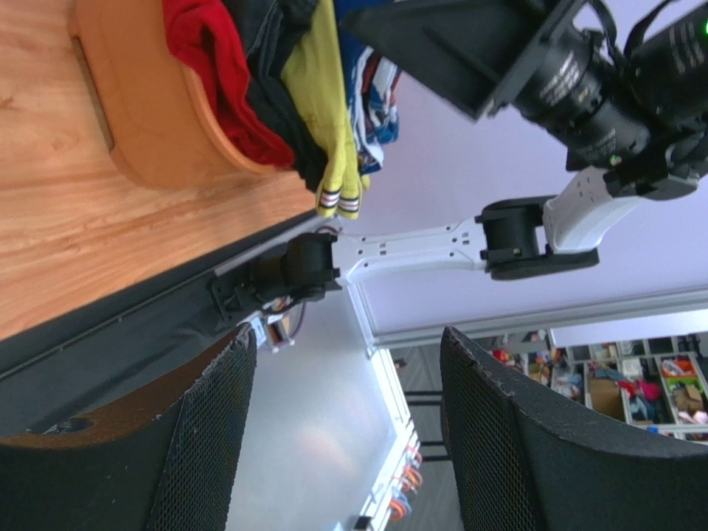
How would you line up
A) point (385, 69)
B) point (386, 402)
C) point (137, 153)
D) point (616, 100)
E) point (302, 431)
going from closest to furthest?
point (616, 100), point (385, 69), point (137, 153), point (302, 431), point (386, 402)

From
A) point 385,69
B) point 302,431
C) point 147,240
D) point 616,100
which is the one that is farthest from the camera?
point 302,431

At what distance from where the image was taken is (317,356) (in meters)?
0.822

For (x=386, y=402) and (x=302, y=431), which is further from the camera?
(x=386, y=402)

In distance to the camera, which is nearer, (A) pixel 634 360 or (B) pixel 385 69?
(B) pixel 385 69

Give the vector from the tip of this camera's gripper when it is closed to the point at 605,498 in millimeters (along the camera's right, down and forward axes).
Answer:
(30, 6, -96)

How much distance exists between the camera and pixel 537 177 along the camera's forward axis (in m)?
0.787

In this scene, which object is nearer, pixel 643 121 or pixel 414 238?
pixel 643 121

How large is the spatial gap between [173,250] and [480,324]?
0.577 meters

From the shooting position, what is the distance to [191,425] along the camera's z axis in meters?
0.086

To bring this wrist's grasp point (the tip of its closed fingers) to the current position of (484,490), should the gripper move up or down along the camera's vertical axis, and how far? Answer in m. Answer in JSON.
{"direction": "down", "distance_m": 0.025}

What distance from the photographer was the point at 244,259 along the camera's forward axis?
2.322 feet

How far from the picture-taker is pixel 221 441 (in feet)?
0.346

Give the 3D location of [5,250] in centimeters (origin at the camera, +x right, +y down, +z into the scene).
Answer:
(-31.4, -1.4, 42.4)

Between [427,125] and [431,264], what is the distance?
339 millimetres

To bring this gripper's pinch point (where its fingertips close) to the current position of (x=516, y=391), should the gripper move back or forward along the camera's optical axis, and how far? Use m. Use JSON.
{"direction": "back", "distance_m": 0.057}

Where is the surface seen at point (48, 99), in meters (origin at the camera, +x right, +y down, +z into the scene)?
(-0.314, -0.171, 0.486)

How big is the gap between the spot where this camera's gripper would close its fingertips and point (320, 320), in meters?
0.711

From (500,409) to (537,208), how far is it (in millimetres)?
516

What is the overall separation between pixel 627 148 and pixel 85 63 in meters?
0.550

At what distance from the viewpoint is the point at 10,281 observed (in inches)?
16.67

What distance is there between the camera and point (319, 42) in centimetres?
42.7

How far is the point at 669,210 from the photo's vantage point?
73.9cm

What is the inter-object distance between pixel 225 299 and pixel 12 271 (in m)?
0.259

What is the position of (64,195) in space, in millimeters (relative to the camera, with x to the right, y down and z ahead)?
(-295, -71, 483)

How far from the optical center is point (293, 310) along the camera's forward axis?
786 mm

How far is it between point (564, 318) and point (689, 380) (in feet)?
17.642
